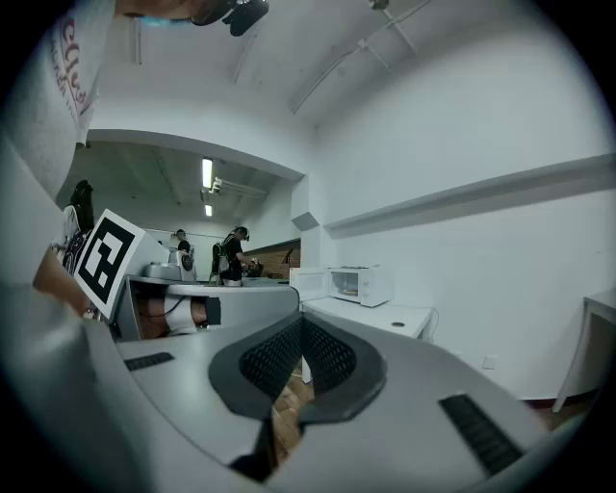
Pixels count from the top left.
The spot at (286, 149) is it farther from camera than the spot at (363, 288)?
yes
The spot at (397, 176) is it farther from camera than the spot at (353, 227)?
no
The spot at (224, 221) is it farther from camera than the spot at (285, 221)?
yes
I'd like the distance from the camera to the spot at (247, 123). Use centimeters. No need to be exact.
134
Find the distance between the spot at (363, 288) and the spot at (286, 149). Use centimeters. No need to be exact.
175
